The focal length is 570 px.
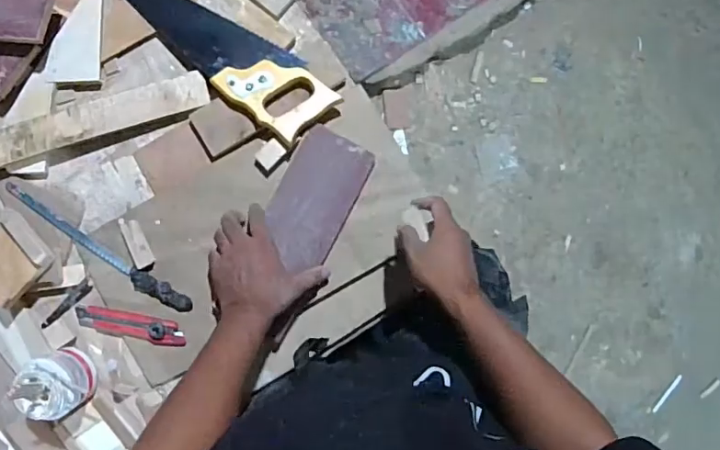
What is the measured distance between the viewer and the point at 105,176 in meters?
0.721

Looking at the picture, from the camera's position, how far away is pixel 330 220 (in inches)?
28.35

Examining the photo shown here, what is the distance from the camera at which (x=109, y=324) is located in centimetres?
70.2

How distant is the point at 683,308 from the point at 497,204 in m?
0.785

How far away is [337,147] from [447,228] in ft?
0.594

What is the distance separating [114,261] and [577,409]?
0.589 metres

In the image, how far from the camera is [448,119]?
152.5 cm

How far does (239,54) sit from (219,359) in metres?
0.415

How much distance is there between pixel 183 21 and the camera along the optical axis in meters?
0.738

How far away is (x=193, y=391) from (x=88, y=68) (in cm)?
48.9

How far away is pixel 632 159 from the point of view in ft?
5.387

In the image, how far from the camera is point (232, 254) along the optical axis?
0.654 meters

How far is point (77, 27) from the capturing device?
2.308ft

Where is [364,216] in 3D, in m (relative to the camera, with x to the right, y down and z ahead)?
(0.006, -0.011, 0.753)

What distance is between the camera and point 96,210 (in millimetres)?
716

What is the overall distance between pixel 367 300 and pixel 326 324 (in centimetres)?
6.4

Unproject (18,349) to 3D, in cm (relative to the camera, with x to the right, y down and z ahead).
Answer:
(-46.8, 18.6, 67.5)

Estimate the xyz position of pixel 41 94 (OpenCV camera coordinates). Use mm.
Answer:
(-448, -182, 696)
